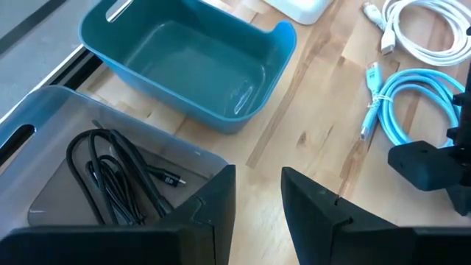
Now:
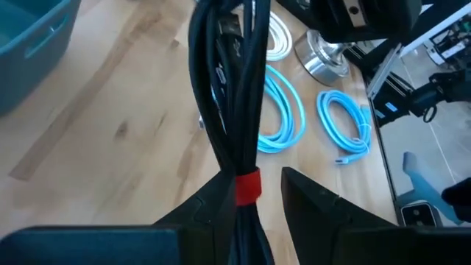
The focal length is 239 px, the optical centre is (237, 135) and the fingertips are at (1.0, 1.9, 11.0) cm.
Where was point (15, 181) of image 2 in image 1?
[248, 168]
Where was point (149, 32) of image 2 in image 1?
[321, 53]
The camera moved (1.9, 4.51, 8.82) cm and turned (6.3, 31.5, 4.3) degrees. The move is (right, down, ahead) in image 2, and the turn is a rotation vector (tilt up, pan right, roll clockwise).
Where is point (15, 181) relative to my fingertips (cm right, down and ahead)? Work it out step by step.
Same point in image 1: (248, 168)
Lens distortion: small
With the camera's turn undone = (248, 168) rotated by (-6.3, -31.5, -4.3) degrees = (108, 207)
Disparity in x = 108 - 15 = 93 px
Pixels from centre = 108 - 237 = -129 px
Depth = (focal length · move right - pixels from centre · move ahead) / disparity = (239 · 1.9 - (-129) · 8.82) / 93 = (454.1 - (-1137.78)) / 93 = 1591.88 / 93 = 17.1 cm
Right of the camera ≈ -16.1 cm
Down from the camera ≈ 3.4 cm
Offset = (right, down, depth) - fingertips = (-16.1, 3.4, 17.1) - (1.0, 1.9, 11.0) = (-17.1, 1.5, 6.1) cm
Between the fingers? no
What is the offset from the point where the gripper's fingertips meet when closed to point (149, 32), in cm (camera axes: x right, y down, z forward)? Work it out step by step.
Same point in image 1: (321, 53)
Lens distortion: small
With the camera's turn undone = (321, 53) rotated by (-6.3, -31.5, -4.3) degrees = (180, 83)
Disparity in y = 83 - 32 = 51 px
Pixels from centre = 83 - 135 = -52 px
Depth = (focal length · move down - pixels from centre · move ahead) / disparity = (239 · 4.51 - (-52) · 8.82) / 51 = (1077.89 - (-458.64)) / 51 = 1536.53 / 51 = 30.1 cm
Right of the camera = (x - centre x) · depth / focal length = (149 - 237) · 30.1 / 239 = -11.1 cm
Down from the camera = (y - centre y) · depth / focal length = (32 - 135) · 30.1 / 239 = -13.0 cm
Offset = (right, down, depth) - fingertips = (-11.1, -13.0, 30.1) - (1.0, 1.9, 11.0) = (-12.1, -14.9, 19.1) cm
Between the fingers? no
